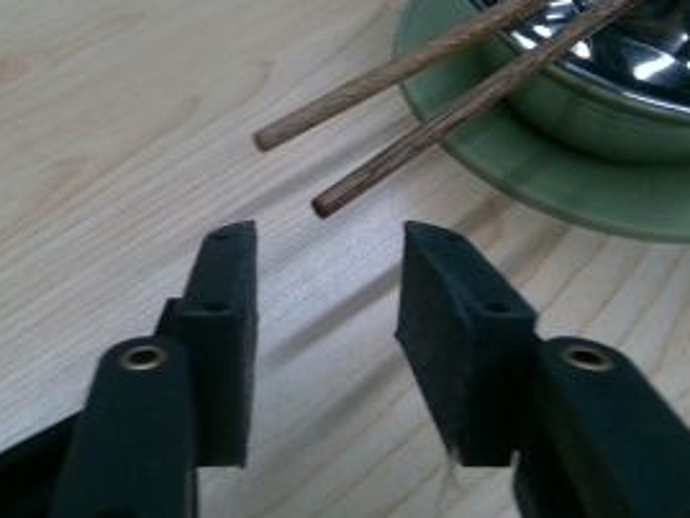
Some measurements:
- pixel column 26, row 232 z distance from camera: 177 millimeters
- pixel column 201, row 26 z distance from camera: 262 millimeters
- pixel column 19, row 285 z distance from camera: 162 millimeters
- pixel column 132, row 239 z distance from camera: 193 millimeters
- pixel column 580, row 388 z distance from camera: 69 millimeters
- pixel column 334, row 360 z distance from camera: 189 millimeters
